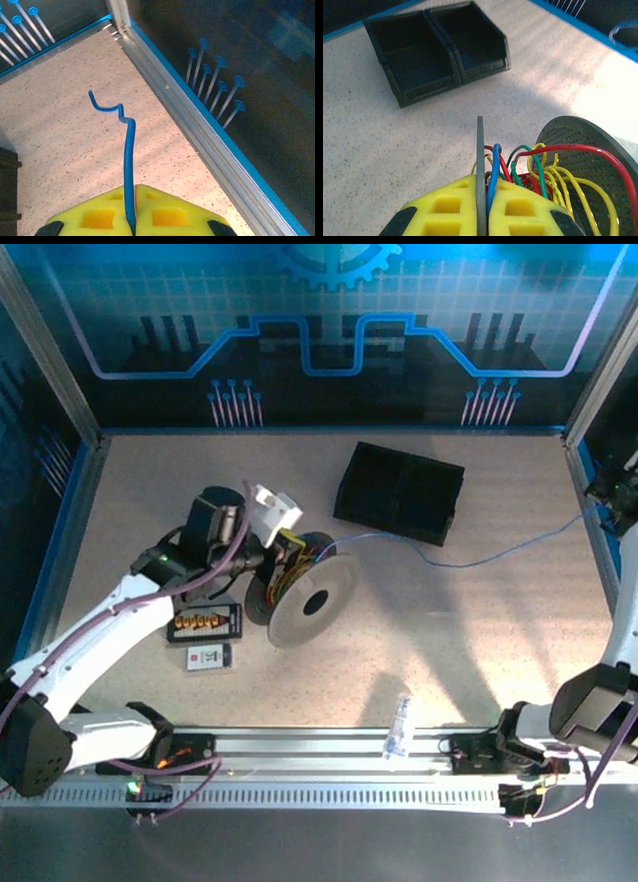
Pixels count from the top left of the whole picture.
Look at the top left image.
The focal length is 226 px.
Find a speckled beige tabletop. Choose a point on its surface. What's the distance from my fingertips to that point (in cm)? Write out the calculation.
Where the fingertips would meet: pixel (134, 196), depth: about 9.3 cm
Speckled beige tabletop: pixel (79, 139), depth: about 42.3 cm
Forward = object depth - fingertip depth = 42.3 - 9.3 = 33.0 cm
Right of the fingertips: about -10.0 cm
Down from the fingertips: about 1.6 cm
Distance = sqrt(forward^2 + right^2 + down^2) = sqrt(33.0^2 + (-10.0)^2 + 1.6^2) = 34.5 cm
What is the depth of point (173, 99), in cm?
44.3
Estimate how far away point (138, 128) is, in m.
0.414
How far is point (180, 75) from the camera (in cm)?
45.0
